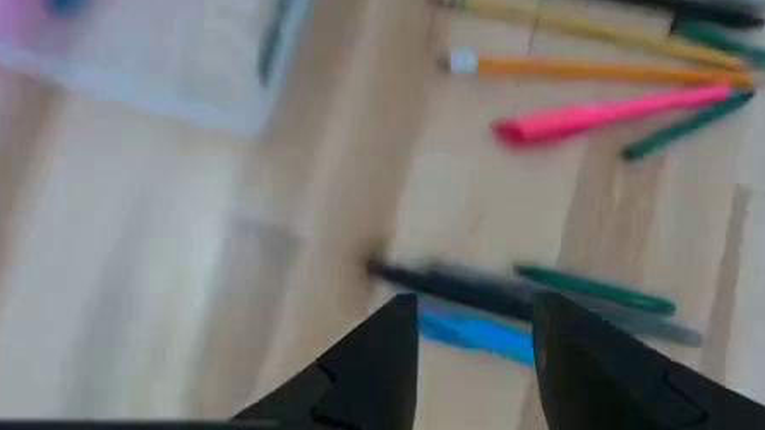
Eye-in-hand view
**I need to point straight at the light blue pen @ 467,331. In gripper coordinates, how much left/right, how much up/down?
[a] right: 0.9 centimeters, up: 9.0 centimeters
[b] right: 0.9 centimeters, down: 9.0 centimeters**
[b] right: 0.9 centimeters, down: 9.0 centimeters

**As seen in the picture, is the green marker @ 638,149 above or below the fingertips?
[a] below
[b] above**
[b] above

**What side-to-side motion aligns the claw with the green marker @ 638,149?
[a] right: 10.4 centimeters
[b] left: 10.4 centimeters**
[a] right: 10.4 centimeters

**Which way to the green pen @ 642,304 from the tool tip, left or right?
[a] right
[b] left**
[a] right

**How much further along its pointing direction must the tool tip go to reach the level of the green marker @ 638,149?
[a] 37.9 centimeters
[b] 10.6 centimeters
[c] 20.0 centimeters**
[c] 20.0 centimeters

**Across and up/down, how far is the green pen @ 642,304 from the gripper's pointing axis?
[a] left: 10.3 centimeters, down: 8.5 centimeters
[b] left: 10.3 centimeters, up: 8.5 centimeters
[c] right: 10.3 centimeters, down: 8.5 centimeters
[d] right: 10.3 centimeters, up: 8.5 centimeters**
[c] right: 10.3 centimeters, down: 8.5 centimeters

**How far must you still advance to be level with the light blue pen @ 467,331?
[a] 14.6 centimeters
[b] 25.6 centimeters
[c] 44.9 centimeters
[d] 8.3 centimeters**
[a] 14.6 centimeters

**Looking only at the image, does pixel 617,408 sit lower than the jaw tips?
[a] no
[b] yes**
[b] yes

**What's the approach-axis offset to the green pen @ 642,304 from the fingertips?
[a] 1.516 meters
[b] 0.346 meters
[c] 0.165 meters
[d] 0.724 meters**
[c] 0.165 meters

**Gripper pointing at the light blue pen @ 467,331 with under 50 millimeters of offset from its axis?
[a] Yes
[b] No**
[b] No

